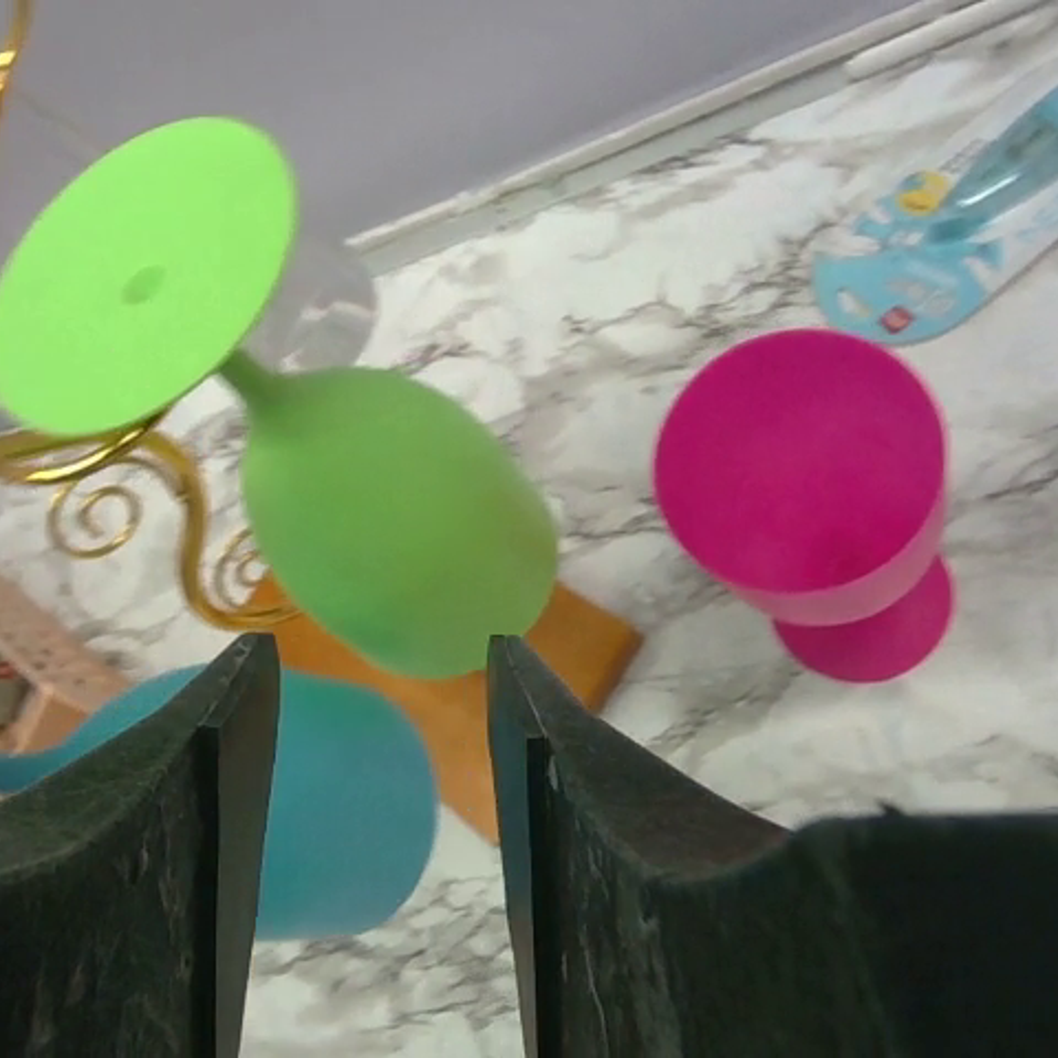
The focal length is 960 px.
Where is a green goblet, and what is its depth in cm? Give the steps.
Position in the image: (404, 534)
Opposite edges: (70, 184), (440, 676)
Size in the image = √((440 − 70)² + (676 − 184)²) = 616 px
True size ≈ 16.6 cm
Depth = focal length × true size / size in the image = 960 × 16.6 / 616 = 25.9 cm
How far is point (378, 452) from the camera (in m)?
0.244
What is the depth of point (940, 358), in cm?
42.5
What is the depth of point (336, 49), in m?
0.502
